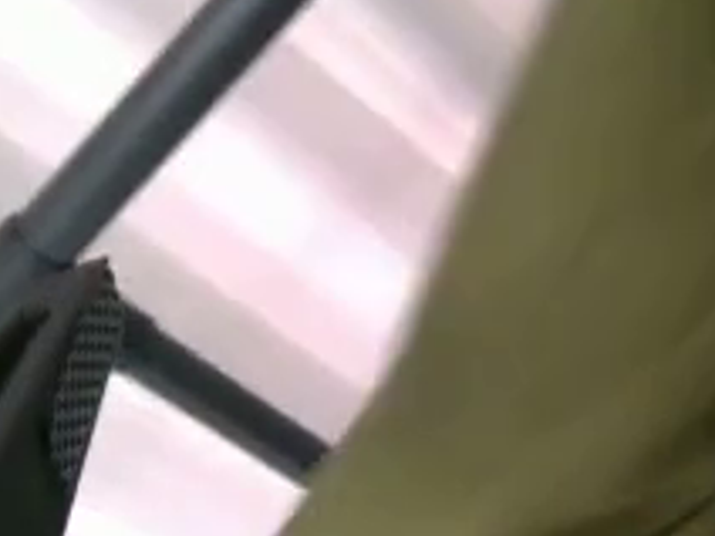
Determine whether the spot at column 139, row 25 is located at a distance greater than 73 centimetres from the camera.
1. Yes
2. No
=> 1
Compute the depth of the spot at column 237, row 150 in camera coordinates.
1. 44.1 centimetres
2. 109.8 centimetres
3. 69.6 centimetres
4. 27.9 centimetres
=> 2
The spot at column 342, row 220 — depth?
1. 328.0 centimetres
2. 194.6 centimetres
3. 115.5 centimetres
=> 3
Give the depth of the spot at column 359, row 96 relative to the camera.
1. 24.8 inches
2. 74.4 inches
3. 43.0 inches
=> 3
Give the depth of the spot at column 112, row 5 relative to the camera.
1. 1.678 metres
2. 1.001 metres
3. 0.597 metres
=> 2
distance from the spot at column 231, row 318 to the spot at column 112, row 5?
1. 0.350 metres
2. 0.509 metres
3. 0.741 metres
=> 1
